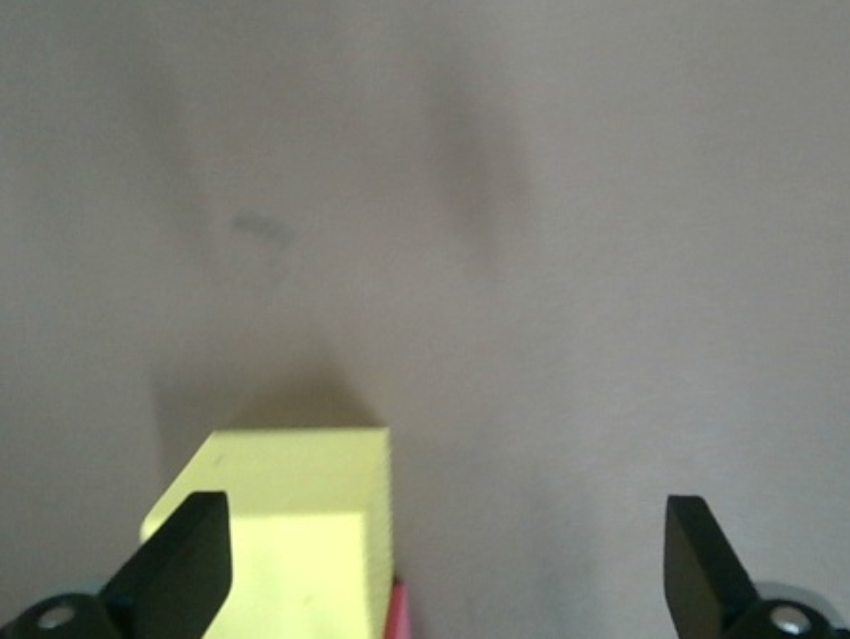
(1) If the yellow block at pixel (294, 636) must leave the photo by the nearest side, which way does it travel, left or right?
(A) right
(B) left
Solution: B
(2) Would rotating the camera to the left push the yellow block at pixel (294, 636) further from the centre of view?
(A) yes
(B) no
Solution: B
